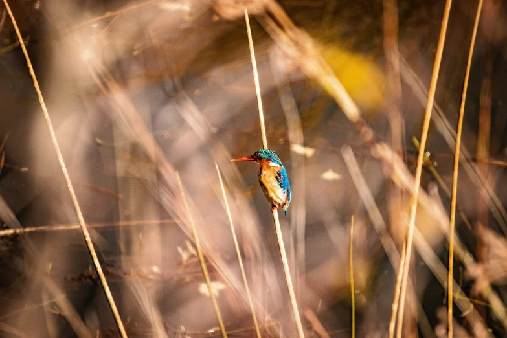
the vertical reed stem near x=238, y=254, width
0.6 cm
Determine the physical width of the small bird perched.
3.9 cm
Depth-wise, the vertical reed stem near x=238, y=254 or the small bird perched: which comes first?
The small bird perched
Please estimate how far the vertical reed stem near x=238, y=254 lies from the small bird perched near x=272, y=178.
14.7 cm
